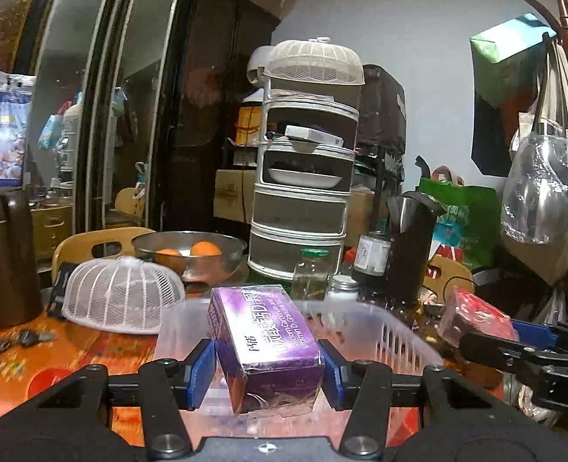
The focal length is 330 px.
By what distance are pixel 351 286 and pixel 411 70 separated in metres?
1.20

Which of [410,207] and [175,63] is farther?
[175,63]

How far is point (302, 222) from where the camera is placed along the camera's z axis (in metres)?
0.74

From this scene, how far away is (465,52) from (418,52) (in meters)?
0.23

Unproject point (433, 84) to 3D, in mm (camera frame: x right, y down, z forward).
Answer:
(675, -676, 1265)

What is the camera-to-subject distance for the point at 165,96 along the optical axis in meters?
1.20

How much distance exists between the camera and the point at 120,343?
47.4 cm

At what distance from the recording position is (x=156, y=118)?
3.923ft

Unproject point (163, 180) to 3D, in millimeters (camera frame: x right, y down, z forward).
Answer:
(-499, -219, 1292)

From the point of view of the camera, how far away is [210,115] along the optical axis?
143.0 centimetres

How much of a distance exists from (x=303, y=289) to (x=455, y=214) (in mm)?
737

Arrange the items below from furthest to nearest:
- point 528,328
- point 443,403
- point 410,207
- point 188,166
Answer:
point 188,166 → point 410,207 → point 528,328 → point 443,403

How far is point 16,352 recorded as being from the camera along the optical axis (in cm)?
37.1

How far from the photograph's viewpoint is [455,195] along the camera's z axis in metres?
1.09

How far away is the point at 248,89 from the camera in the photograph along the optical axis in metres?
1.59

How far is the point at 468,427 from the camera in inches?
2.19

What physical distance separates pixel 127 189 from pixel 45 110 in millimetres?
1459

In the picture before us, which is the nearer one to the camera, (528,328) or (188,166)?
(528,328)

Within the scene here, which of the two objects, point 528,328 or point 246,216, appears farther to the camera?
point 246,216

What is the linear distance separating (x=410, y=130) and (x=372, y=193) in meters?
0.46

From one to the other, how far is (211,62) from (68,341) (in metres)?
1.33

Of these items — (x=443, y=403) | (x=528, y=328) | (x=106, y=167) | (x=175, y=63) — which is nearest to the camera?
(x=443, y=403)

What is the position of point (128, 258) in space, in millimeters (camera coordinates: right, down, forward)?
(-277, 44, 535)
